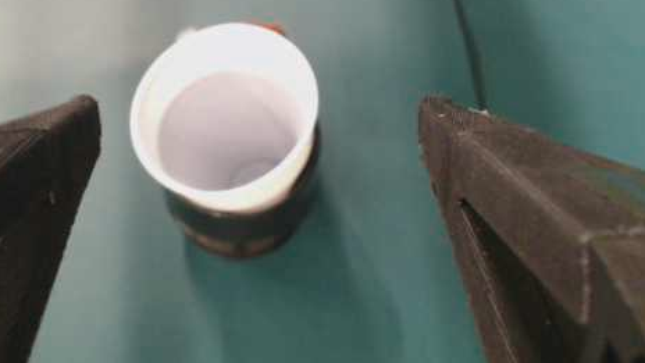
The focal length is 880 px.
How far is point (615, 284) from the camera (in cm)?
6.4
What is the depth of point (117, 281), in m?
0.407
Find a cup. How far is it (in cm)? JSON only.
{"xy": [225, 138], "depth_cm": 41.5}
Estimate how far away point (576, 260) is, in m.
0.071
